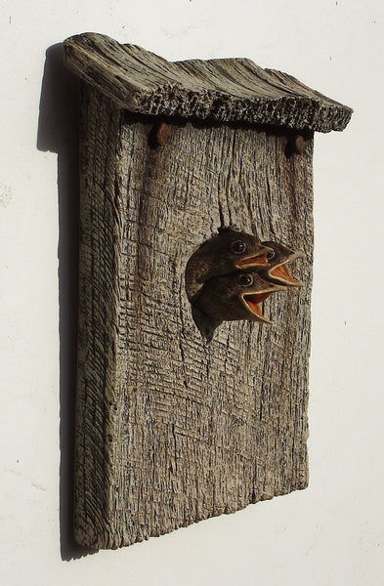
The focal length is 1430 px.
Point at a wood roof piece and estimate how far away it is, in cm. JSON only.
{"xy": [199, 86], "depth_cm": 82.8}
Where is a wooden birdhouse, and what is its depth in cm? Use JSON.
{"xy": [170, 339], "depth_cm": 86.1}
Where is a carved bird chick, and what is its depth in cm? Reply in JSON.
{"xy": [234, 296], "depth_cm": 85.2}
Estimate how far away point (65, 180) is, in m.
0.86
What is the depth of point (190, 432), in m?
0.88
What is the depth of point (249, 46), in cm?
96.7
